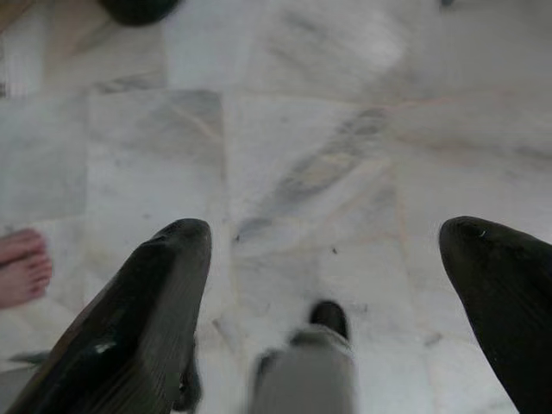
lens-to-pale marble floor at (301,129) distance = 69.7 centimeters
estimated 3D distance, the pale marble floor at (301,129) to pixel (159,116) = 33.9 centimeters
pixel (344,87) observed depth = 69.7 centimeters
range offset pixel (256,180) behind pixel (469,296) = 60.7 centimeters
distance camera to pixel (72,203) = 80.6 centimeters
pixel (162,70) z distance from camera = 82.7 centimeters
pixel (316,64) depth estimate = 71.9 centimeters
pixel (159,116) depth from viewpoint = 80.3 centimeters
